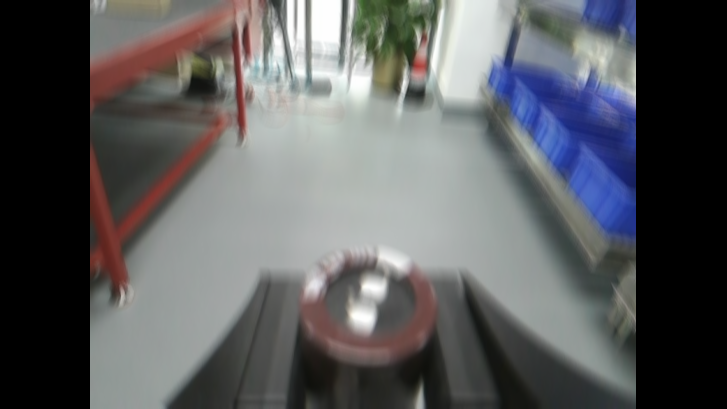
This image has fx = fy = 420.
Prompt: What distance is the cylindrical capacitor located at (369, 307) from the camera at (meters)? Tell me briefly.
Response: The z-distance from the camera to the cylindrical capacitor located at (369, 307) is 0.09m.

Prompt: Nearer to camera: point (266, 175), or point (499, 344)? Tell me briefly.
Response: Between point (266, 175) and point (499, 344), the one more in the foreground is point (499, 344).

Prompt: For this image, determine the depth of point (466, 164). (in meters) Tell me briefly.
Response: The depth of point (466, 164) is 2.54m.

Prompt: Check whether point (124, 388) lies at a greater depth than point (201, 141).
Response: no

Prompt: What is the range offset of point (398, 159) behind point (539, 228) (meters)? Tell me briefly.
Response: Relative to the camera, point (398, 159) is deeper than point (539, 228) by 0.48m.

